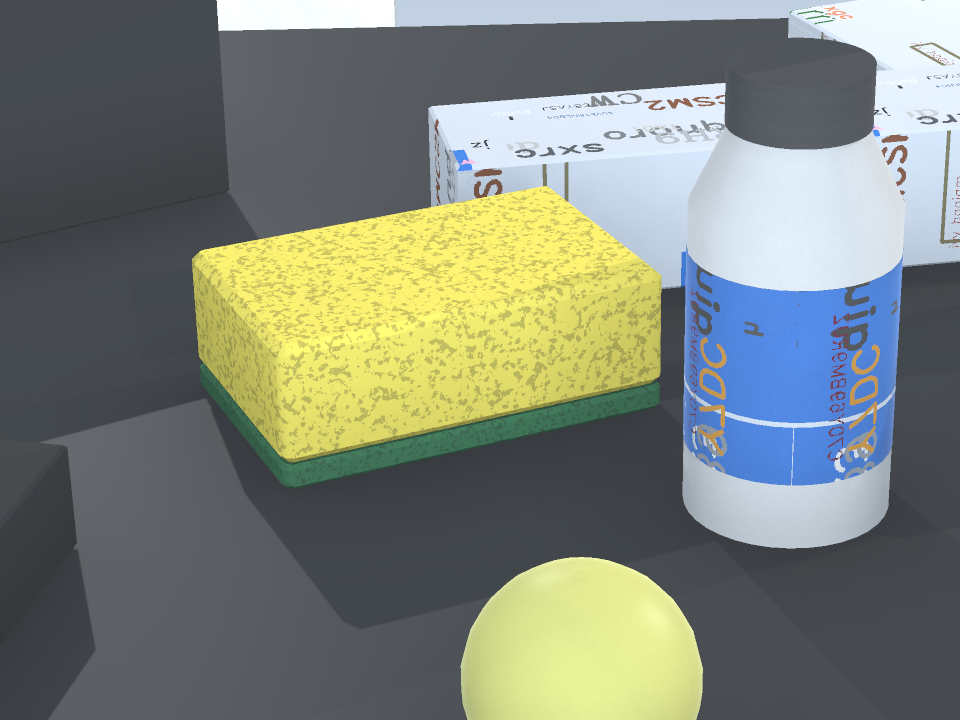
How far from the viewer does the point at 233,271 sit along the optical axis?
58.5 cm

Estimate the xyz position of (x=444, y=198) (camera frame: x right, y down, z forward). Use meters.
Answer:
(-0.009, -0.041, 0.658)

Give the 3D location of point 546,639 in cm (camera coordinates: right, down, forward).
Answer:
(1.1, 4.7, 43.5)

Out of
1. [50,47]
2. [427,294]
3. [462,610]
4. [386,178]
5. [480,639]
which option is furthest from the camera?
[386,178]

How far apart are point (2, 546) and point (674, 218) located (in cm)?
21.5

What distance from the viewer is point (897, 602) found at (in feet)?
1.69

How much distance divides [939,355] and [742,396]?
11.0 centimetres

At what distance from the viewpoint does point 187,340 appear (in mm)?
634

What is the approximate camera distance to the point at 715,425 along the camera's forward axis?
1.745 feet

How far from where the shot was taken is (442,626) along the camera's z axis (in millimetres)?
511

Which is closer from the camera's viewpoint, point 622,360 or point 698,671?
point 698,671

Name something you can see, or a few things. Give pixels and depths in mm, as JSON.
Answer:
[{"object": "bottle", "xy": [792, 303], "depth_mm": 512}]

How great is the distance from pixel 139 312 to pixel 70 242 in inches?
2.05

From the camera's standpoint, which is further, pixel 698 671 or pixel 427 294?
pixel 427 294

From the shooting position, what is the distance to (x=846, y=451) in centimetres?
52.8

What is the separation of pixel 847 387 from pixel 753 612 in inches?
1.97

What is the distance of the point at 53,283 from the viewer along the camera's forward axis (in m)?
0.67

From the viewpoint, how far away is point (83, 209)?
69.9 centimetres
